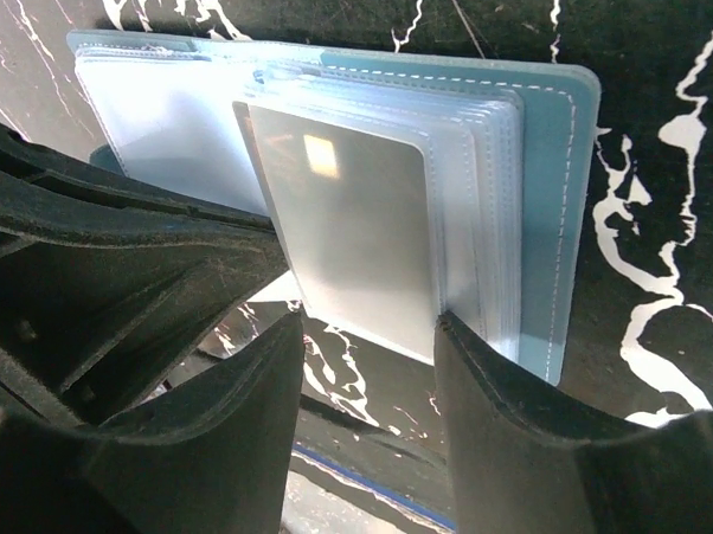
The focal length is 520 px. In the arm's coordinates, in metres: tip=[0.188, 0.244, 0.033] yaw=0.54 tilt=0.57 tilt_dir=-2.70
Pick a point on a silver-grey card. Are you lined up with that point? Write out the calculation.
Silver-grey card: at (357, 227)
Where the gripper would land: (382, 301)
Gap right in the image ≈ -0.007 m
Gap up in the image ≈ 0.027 m
Image right, in the arm's axes = (cos(yaw), sin(yaw)) = (cos(0.54), sin(0.54)) = (0.858, 0.514)
Image up, in the arm's axes = (-sin(yaw), cos(yaw)) = (-0.514, 0.858)
Move = gap right × image right + gap up × image up = -0.007 × (0.858, 0.514) + 0.027 × (-0.514, 0.858) = (-0.020, 0.020) m
New position = tip + move = (0.188, 0.244) + (-0.020, 0.020) = (0.168, 0.264) m
Length of the move = √((-0.020)² + 0.020²) = 0.028 m
Lined up (within 0.02 m)? 0.028 ≥ 0.02, so no
